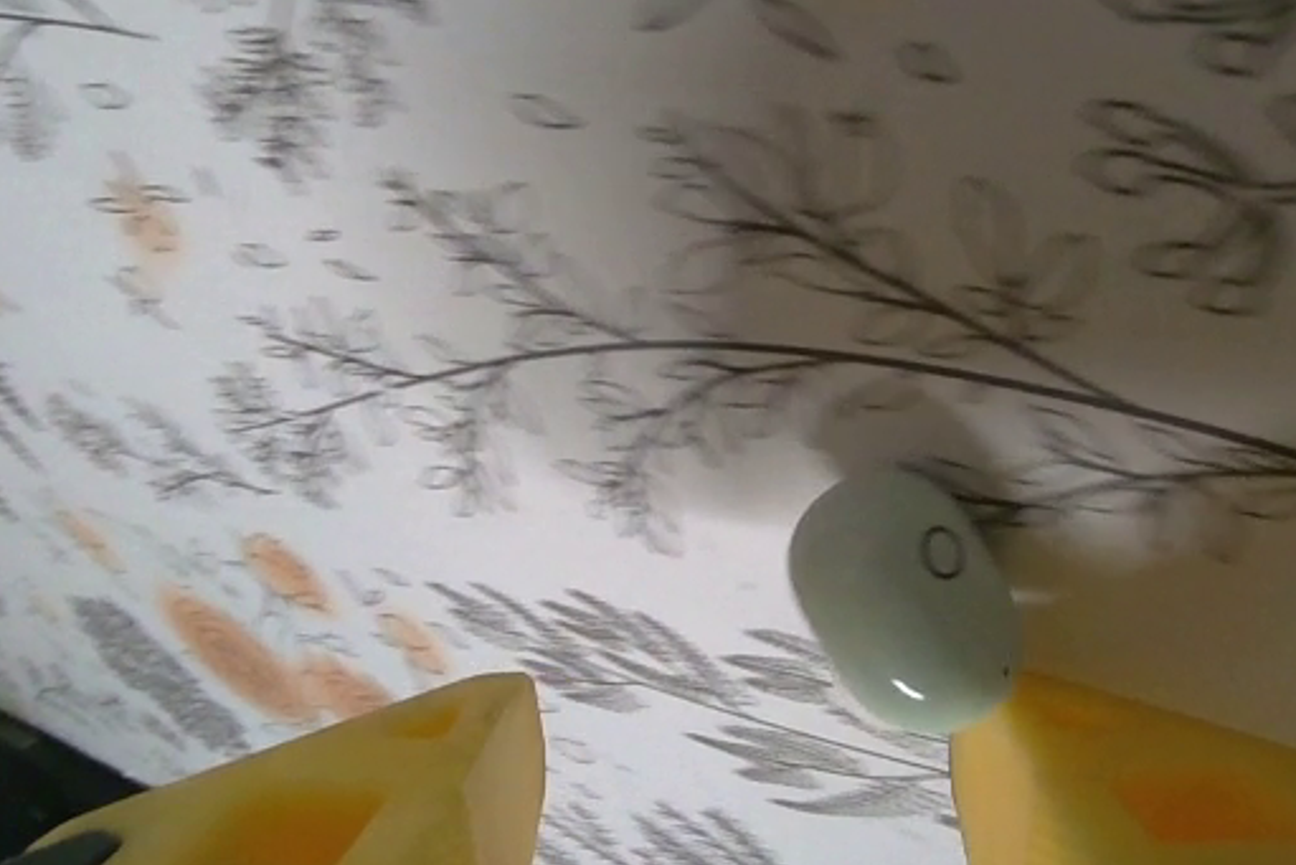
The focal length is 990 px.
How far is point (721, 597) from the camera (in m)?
0.108
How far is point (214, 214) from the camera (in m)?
0.111
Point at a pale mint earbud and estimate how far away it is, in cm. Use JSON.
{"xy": [906, 597], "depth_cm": 7.6}
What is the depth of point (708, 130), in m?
0.073
